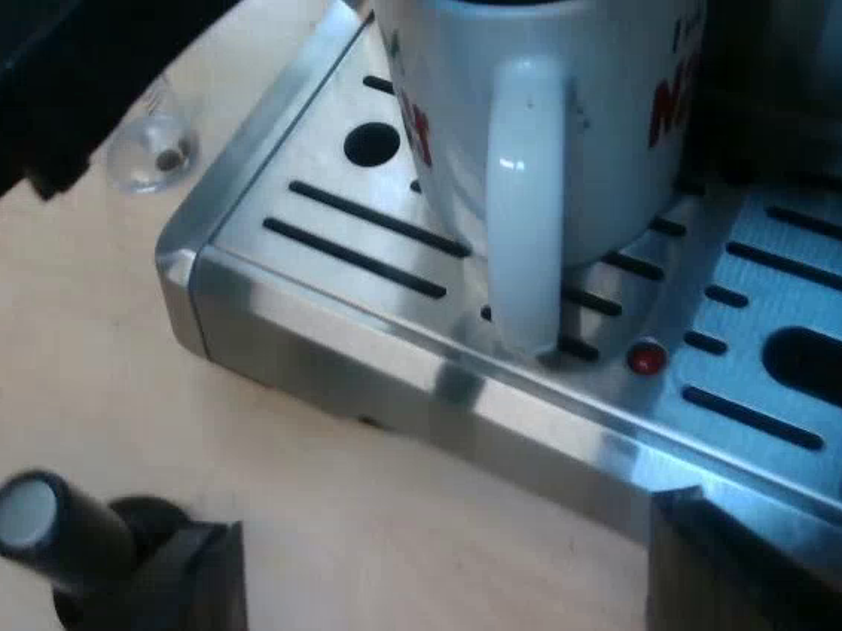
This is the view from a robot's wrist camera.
**Hey, how wide's the handle near (x=527, y=116), in millimeters?**
16 mm

**Guess the length of the handle near (x=527, y=116). In millimeters, please.**
66 mm

